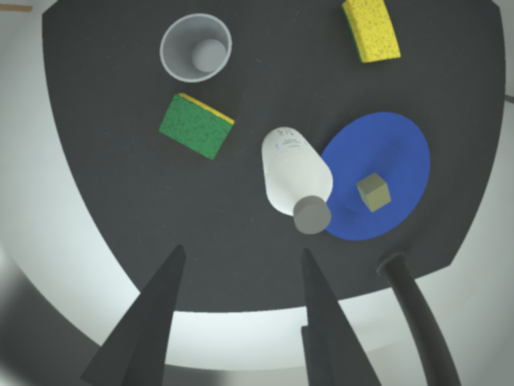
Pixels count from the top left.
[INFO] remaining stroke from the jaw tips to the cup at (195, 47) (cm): 23.1
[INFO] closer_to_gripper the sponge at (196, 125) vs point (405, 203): sponge at (196, 125)
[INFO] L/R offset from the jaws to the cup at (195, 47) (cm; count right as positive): -8.2
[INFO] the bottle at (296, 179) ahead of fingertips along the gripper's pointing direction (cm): 8.2
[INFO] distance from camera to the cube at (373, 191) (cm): 31.1
